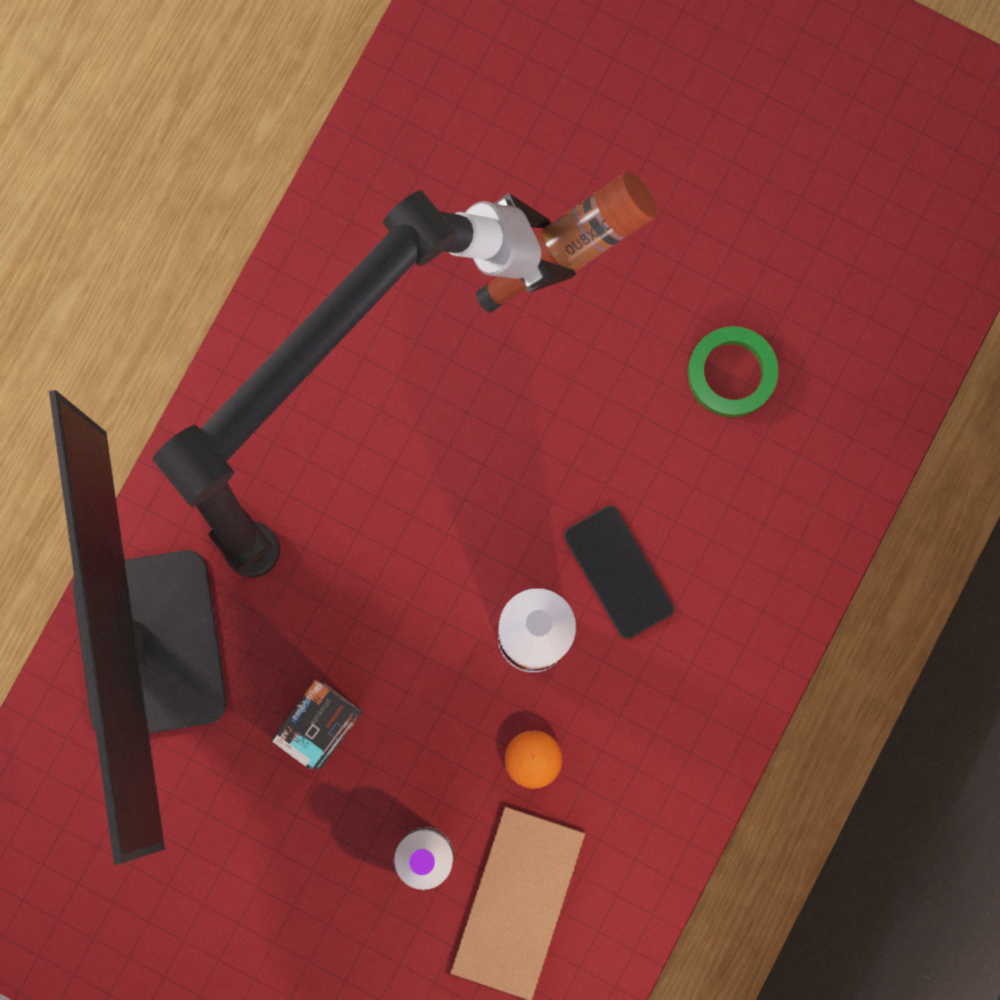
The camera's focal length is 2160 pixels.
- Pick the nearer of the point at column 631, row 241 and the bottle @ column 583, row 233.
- the bottle @ column 583, row 233
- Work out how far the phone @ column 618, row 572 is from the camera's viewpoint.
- about 2.72 m
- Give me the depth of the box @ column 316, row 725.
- about 2.54 m
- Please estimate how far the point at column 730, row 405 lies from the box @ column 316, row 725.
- about 0.66 m
